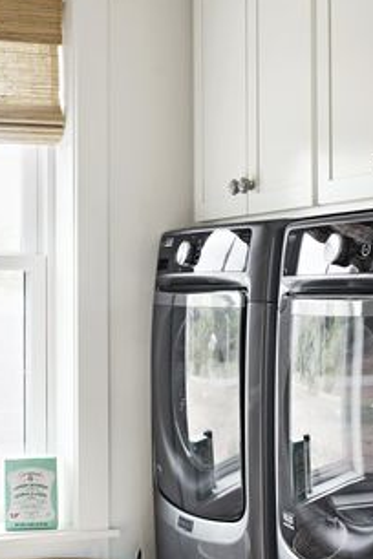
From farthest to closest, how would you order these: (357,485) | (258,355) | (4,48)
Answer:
(4,48) → (258,355) → (357,485)

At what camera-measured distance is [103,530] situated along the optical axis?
361 cm

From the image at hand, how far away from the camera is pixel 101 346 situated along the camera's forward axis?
362 cm

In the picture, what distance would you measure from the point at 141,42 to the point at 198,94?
227 mm

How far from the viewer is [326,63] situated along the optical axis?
288 centimetres

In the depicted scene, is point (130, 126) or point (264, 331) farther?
point (130, 126)

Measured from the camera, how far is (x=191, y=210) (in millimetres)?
3760

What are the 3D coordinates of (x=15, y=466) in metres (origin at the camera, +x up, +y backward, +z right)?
(-0.53, -3.58, -0.49)

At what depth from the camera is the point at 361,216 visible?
8.45 feet

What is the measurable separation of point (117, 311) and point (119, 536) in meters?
0.65

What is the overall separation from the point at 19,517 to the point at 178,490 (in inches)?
19.0

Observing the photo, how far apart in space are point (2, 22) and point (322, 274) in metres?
1.43

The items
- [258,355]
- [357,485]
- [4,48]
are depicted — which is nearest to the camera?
[357,485]

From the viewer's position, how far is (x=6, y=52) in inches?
143

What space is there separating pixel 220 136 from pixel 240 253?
1.72 feet

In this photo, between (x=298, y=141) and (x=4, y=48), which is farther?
(x=4, y=48)

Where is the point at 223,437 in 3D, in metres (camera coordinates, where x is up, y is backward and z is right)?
(-0.40, -3.20, 0.10)

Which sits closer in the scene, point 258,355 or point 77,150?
point 258,355

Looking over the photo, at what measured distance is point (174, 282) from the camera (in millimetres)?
3500

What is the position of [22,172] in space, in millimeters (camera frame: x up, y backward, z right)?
(319, -3763, -489)

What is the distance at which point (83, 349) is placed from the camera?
11.8 feet

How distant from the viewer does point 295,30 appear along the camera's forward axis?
305 centimetres

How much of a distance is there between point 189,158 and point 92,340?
623 millimetres
